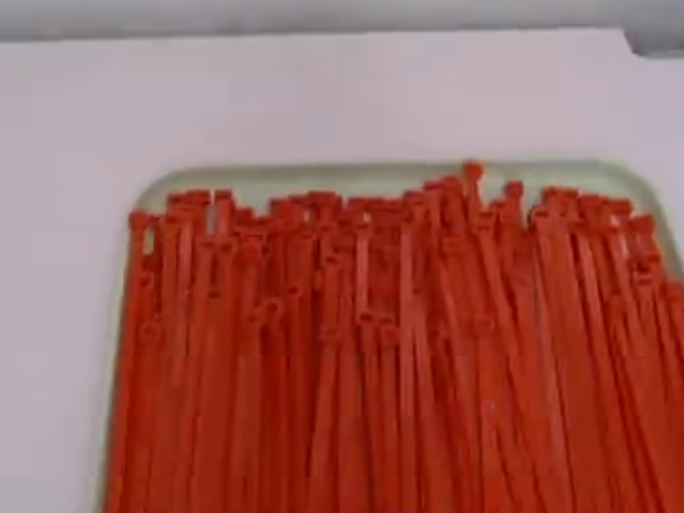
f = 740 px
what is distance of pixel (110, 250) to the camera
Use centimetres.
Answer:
35.5 cm.
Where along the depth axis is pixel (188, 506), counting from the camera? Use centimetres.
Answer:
27.4 cm.
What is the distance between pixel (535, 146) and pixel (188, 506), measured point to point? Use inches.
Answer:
10.4 in.
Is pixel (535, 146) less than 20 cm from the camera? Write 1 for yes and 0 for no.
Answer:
0
